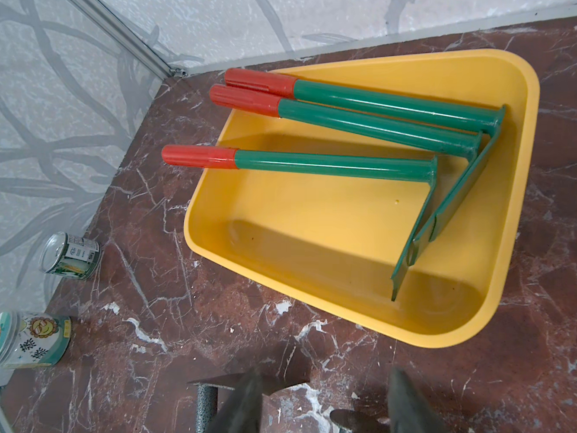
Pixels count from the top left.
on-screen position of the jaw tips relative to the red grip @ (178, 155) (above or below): Below.
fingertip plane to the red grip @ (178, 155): 0.304 m.
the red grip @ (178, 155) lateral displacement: Left 0.189 m.
